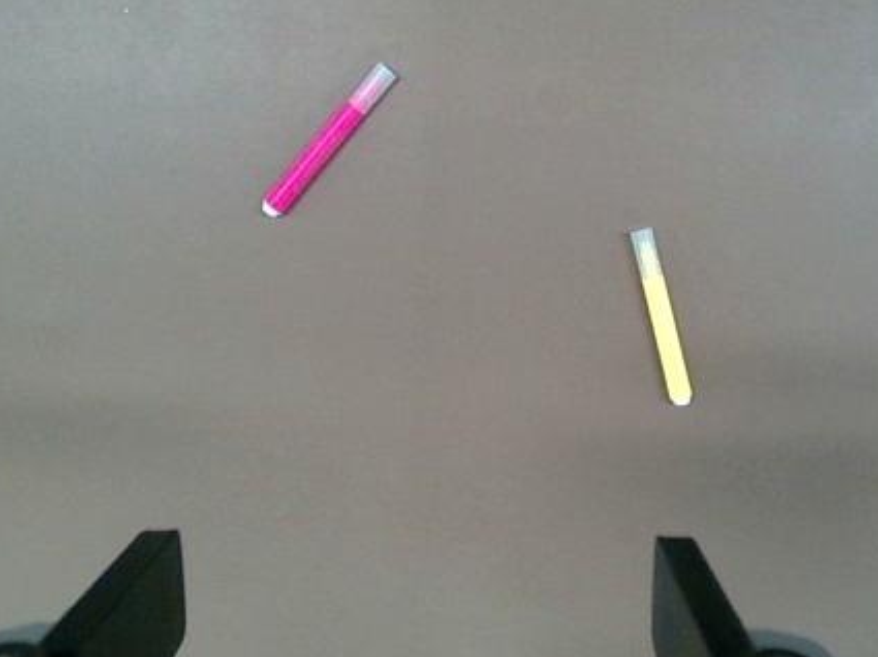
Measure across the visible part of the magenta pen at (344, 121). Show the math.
Actual span ≈ 13.3 cm
Opposite edges: (268, 213), (389, 69)
Span in the image = √((389 - 268)² + (213 - 69)²) = 188 px
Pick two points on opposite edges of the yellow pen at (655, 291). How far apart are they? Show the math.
Actual span ≈ 13.2 cm
Opposite edges: (640, 229), (683, 404)
Span in the image = √((683 - 640)² + (404 - 229)²) = 180 px
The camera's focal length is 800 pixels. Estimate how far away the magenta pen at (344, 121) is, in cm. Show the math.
Depth = focal length × actual span / span in the image = 800 × 13.3 / 188 = 56.6 cm
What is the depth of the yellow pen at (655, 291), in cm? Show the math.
Depth = focal length × actual span / span in the image = 800 × 13.2 / 180 = 58.7 cm
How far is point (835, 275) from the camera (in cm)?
57.9
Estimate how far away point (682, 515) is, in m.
0.602
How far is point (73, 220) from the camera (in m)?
0.579
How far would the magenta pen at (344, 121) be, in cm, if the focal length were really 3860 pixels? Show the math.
Depth = focal length × actual span / span in the image = 3860 × 13.3 / 188 = 273.1 cm
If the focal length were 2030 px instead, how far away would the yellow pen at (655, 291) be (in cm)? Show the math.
Depth = focal length × actual span / span in the image = 2030 × 13.2 / 180 = 148.9 cm
